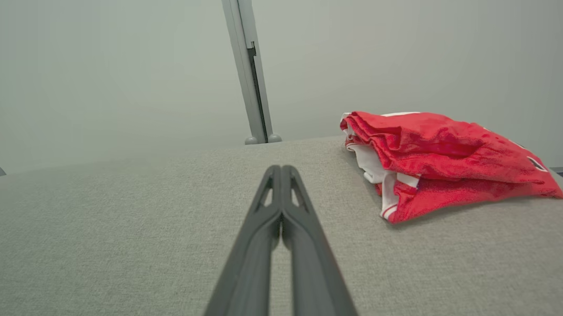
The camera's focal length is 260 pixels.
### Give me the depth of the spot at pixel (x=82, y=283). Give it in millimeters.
I'd say 240 millimeters.

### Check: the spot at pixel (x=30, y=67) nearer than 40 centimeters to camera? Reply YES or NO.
NO

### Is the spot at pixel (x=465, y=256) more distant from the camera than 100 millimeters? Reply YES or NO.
YES

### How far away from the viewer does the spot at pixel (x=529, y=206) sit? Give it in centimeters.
25.5 centimeters.

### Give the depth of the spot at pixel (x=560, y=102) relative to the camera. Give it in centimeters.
Around 64.7 centimeters.

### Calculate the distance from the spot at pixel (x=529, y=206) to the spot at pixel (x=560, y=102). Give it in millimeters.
roughly 659 millimeters

